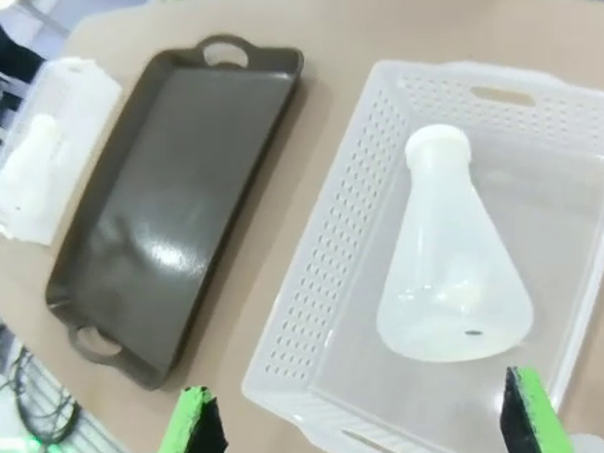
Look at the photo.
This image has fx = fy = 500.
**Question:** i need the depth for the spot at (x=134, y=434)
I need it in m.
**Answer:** 0.501 m

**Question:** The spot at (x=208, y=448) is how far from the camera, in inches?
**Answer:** 4.7 in

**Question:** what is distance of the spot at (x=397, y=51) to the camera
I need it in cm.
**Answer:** 48.7 cm

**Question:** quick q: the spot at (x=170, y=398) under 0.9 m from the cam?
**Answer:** yes

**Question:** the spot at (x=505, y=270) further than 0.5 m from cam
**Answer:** no

